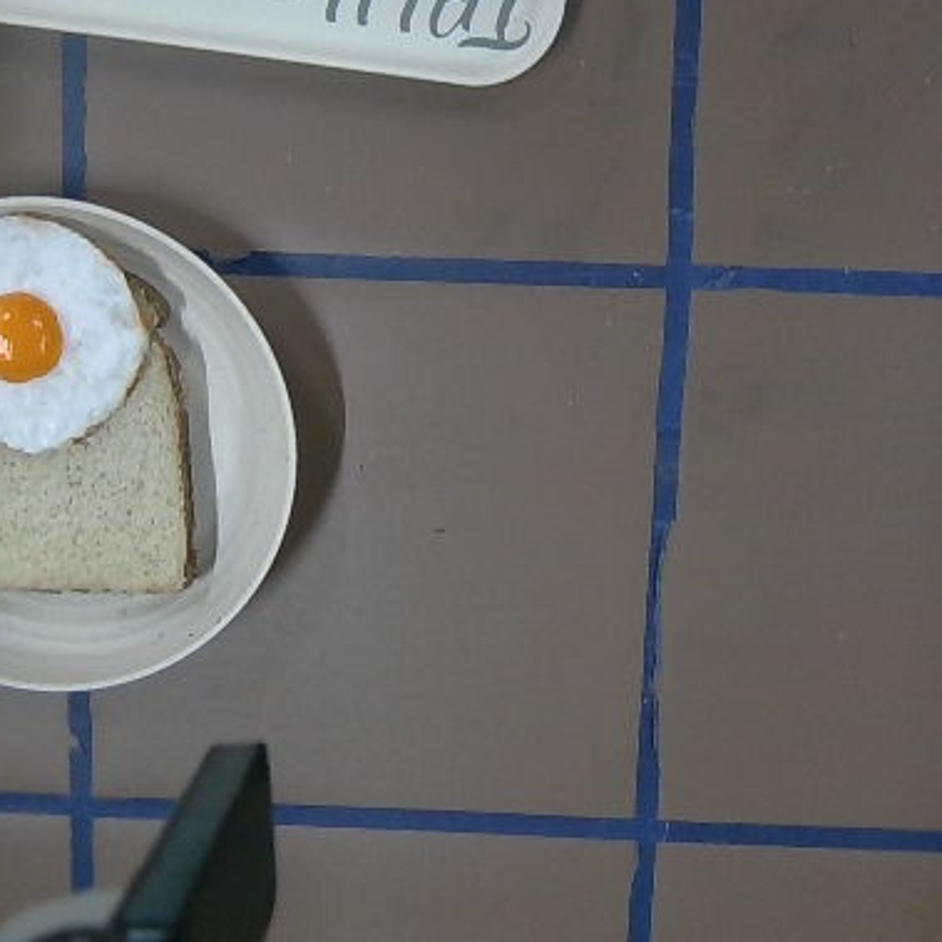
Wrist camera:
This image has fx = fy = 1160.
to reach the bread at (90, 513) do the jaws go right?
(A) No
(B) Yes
A
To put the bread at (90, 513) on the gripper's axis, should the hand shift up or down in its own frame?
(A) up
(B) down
B
